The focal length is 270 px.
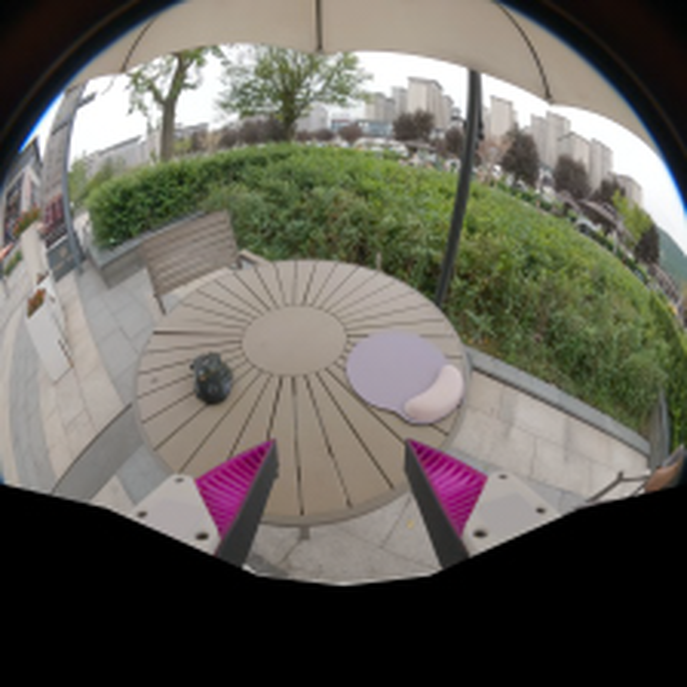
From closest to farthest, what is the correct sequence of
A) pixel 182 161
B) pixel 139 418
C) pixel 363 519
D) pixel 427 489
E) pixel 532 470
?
pixel 427 489
pixel 139 418
pixel 363 519
pixel 532 470
pixel 182 161

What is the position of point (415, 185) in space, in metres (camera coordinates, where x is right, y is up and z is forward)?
(0.545, 1.195, 1.740)

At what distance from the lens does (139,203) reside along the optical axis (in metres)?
2.156

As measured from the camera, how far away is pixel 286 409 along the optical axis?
1.560 feet

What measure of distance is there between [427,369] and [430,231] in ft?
4.831

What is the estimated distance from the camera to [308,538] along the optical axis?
2.876ft

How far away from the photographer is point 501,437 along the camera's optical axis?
130.9 cm

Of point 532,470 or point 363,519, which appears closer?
point 363,519

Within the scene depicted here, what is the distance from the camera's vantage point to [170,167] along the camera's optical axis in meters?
2.235

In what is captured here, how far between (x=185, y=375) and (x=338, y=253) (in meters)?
1.879

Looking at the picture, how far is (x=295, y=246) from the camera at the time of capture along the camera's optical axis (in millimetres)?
2441

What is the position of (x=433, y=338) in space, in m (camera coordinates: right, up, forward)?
(0.225, 0.009, 0.647)

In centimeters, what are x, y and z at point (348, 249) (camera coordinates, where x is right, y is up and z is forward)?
(3.4, 76.7, 213.6)

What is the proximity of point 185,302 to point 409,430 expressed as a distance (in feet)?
2.309

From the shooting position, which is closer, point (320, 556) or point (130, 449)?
point (320, 556)

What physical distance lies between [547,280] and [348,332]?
168.8 cm

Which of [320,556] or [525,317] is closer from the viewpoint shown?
[320,556]

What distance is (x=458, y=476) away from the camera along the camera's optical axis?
4.16 inches

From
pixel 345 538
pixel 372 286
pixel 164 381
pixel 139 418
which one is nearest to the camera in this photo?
pixel 139 418

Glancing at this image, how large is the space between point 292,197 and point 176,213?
179.7cm

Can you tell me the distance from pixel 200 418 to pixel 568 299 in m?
2.172

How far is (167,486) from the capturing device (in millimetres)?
84

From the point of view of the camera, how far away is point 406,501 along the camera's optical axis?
1.028 m
